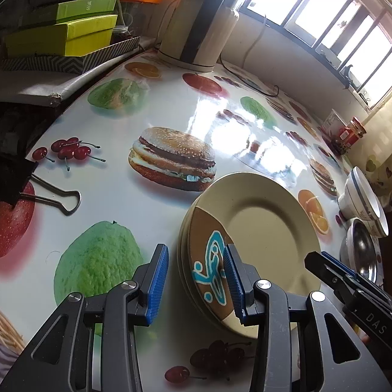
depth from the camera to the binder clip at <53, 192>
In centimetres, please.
Estimated at 12.9 cm.
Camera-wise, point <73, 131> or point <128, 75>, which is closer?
Point <73, 131> is closer.
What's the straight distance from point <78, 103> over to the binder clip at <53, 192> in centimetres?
Roughly 13.7 cm.
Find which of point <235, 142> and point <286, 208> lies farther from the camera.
The farther one is point <235, 142>.
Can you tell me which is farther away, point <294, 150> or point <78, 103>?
Point <294, 150> is more distant.
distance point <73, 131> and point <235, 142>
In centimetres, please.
20.9 cm or so.
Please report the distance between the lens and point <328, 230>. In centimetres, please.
It's 23.6 cm away.
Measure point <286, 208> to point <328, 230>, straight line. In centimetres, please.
approx 14.4 cm
